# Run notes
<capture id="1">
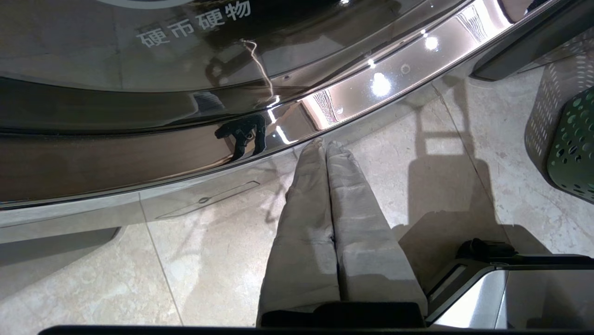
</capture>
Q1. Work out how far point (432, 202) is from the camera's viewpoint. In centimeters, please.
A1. 62.9 centimetres or so.

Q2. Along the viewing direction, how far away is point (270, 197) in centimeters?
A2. 62.6 centimetres or so.

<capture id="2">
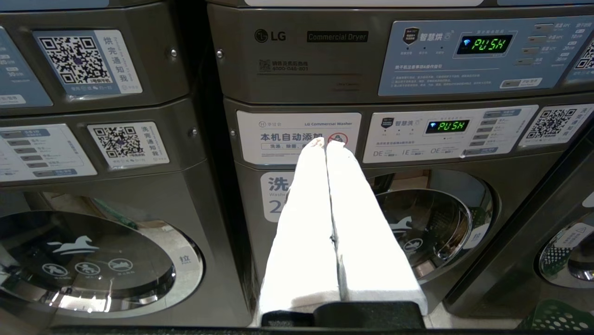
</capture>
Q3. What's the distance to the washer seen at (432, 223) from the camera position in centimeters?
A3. About 75.2 centimetres from the camera.

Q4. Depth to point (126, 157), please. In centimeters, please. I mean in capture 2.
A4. Around 50.4 centimetres.

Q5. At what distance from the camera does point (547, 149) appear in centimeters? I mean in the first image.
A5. The depth is 63.9 centimetres.

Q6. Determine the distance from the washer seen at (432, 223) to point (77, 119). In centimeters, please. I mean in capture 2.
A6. Best guess: 75.1 centimetres.

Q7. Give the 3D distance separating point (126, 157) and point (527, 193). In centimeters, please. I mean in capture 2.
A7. Around 83.8 centimetres, point to point.

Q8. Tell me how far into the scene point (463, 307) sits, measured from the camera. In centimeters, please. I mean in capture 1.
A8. Its depth is about 35.9 centimetres.

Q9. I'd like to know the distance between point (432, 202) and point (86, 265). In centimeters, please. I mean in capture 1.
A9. It's about 71.9 centimetres.

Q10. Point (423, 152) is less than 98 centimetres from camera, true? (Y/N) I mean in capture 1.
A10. Y

